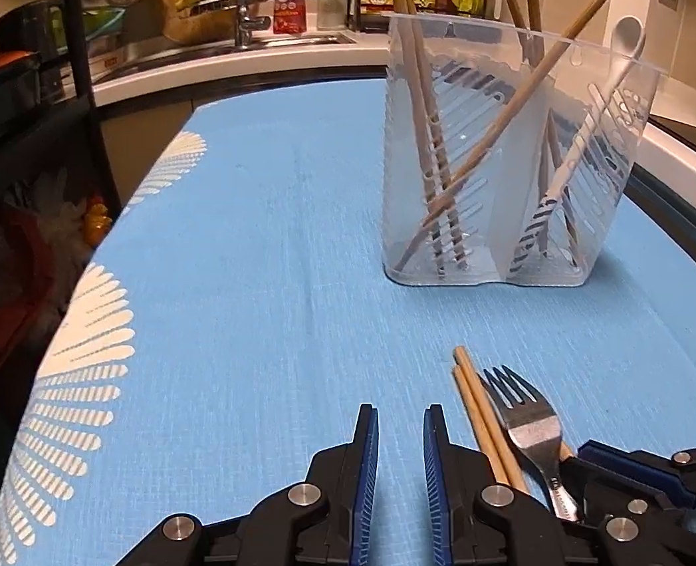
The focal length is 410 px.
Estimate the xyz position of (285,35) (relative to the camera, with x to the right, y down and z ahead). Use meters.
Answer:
(-0.208, -0.739, 1.057)

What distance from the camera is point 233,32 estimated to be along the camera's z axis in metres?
1.03

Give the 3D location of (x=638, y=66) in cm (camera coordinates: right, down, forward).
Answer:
(13.9, -11.4, 14.5)

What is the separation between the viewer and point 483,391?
17.6cm

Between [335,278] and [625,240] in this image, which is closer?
[335,278]

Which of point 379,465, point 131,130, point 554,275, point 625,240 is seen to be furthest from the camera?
point 131,130

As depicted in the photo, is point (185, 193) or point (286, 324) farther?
point (185, 193)

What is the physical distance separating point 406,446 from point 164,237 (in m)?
0.23

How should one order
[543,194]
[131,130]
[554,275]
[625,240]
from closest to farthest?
[543,194], [554,275], [625,240], [131,130]

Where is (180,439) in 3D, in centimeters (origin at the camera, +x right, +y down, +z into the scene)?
(-7.7, 6.8, 16.3)

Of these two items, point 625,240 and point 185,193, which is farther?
point 185,193

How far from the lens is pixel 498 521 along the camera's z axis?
6.4 centimetres

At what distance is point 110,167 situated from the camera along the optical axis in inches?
29.90

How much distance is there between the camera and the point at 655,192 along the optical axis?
0.36 m

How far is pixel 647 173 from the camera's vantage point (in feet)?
1.21

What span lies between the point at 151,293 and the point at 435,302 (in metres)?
0.18

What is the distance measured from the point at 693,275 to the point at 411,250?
0.812 ft

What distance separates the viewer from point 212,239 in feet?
0.93

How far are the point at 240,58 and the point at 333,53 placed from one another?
17.7 centimetres

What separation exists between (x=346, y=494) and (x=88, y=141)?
0.88 metres

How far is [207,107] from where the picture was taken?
0.57 m

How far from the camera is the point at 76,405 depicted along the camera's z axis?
17.5cm

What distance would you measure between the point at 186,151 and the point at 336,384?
0.35m
